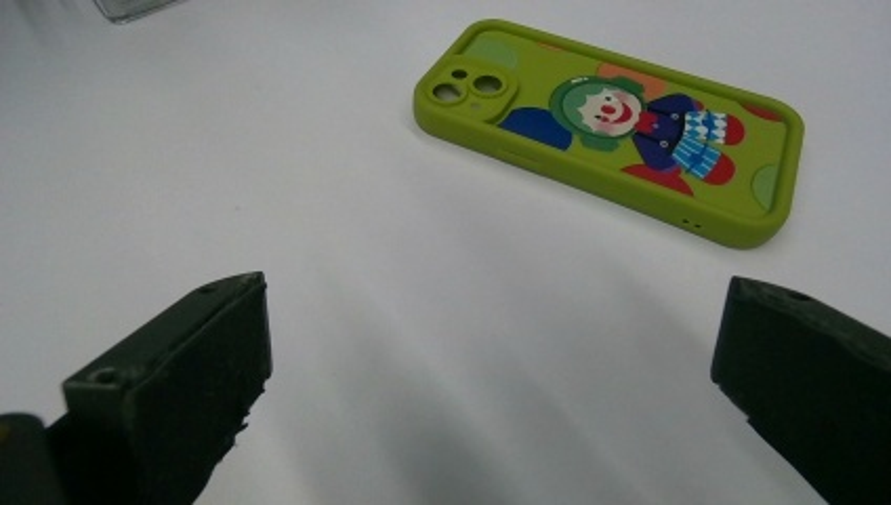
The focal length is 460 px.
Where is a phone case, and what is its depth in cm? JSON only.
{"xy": [675, 144], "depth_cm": 17.9}
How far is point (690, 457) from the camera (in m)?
0.129
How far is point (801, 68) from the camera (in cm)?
21.6
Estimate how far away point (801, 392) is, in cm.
6.7
